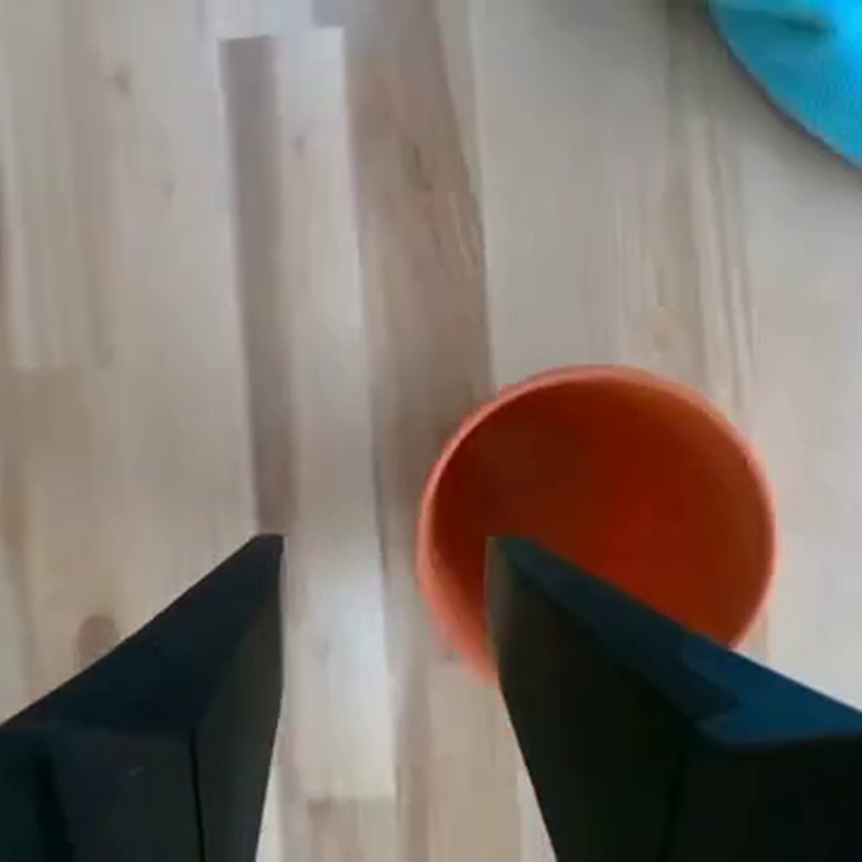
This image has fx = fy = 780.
the small orange cup at (602, 518) lateral side vs the fingertips	right
the small orange cup at (602, 518) forward offset from fingertips along the gripper's pointing direction (cm)	12.7
